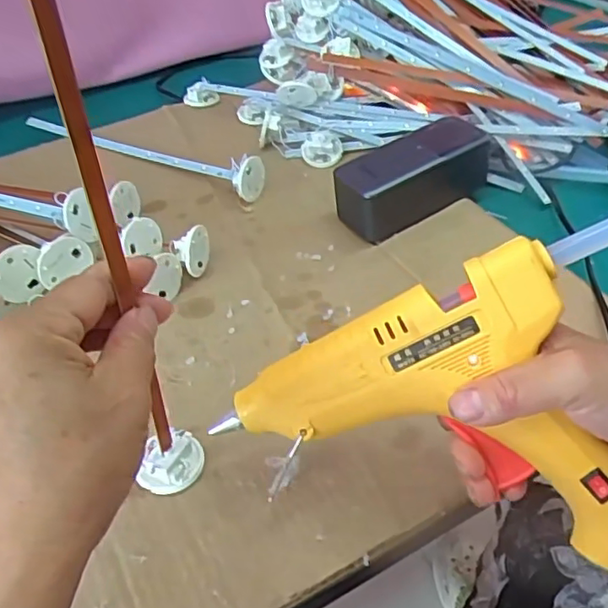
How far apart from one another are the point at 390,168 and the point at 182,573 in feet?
1.09

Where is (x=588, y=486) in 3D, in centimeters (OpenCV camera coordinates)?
(13.1, 8.4, 27.6)

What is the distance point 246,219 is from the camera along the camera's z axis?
20.66 inches

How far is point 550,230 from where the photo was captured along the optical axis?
0.51 m

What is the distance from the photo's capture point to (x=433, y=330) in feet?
0.91

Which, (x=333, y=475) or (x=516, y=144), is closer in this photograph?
(x=333, y=475)

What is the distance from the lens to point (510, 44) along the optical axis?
629 millimetres

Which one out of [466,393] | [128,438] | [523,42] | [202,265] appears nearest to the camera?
[128,438]

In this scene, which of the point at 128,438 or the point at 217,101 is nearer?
the point at 128,438

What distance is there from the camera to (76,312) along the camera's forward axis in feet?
0.73

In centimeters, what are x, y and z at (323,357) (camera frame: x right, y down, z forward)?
(1.0, 2.7, 30.0)

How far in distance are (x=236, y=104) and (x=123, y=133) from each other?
0.409 ft

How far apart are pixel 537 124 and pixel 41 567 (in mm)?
535

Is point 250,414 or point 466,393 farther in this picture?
point 250,414

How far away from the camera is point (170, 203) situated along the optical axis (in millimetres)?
552

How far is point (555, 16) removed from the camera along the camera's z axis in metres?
0.69

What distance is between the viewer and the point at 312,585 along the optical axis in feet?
0.98

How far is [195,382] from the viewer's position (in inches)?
15.60

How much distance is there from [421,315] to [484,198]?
0.974ft

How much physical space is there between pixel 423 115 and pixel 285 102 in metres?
0.14

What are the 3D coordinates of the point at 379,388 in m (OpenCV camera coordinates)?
(0.037, 0.041, 0.290)

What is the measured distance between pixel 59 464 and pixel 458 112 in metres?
0.52

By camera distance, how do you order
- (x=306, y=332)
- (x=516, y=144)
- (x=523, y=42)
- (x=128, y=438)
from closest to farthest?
(x=128, y=438)
(x=306, y=332)
(x=516, y=144)
(x=523, y=42)
